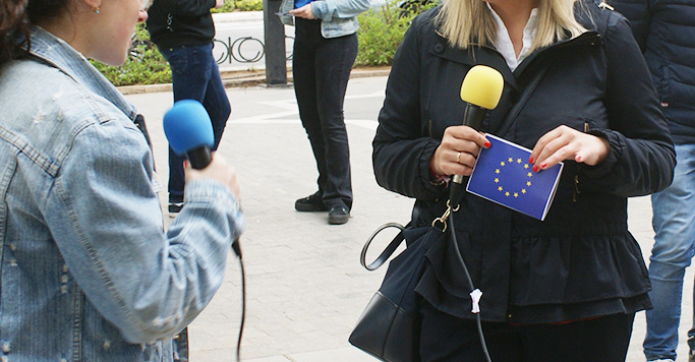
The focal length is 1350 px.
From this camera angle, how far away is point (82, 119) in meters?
1.97

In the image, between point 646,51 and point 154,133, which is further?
point 154,133

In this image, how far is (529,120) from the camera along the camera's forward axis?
2.74 m

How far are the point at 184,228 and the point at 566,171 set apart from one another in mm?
931

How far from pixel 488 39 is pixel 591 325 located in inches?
25.4

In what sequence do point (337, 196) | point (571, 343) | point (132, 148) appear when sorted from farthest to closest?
point (337, 196), point (571, 343), point (132, 148)

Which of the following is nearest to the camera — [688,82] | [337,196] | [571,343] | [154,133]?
[571,343]

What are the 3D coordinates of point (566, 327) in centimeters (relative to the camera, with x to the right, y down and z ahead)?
(44, 30, 271)

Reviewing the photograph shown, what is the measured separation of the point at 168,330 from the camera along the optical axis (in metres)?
2.04

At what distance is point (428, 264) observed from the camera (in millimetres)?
2786

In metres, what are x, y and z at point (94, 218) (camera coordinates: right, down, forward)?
(-0.36, 0.05, 1.95)

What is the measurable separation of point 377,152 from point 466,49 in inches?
12.5

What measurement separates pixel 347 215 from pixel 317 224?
0.60 feet

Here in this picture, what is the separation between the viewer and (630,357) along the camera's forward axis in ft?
17.5

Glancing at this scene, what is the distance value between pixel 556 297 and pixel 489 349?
179mm

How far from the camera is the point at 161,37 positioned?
776cm

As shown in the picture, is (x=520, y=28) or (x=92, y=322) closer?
(x=92, y=322)

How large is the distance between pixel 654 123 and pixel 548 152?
43 centimetres

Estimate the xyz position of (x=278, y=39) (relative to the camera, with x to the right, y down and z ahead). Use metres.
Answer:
(-0.76, -1.58, 15.21)

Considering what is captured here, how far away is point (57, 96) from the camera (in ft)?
6.54

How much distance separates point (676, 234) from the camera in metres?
4.79

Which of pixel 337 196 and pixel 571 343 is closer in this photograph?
pixel 571 343

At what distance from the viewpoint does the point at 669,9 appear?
187 inches
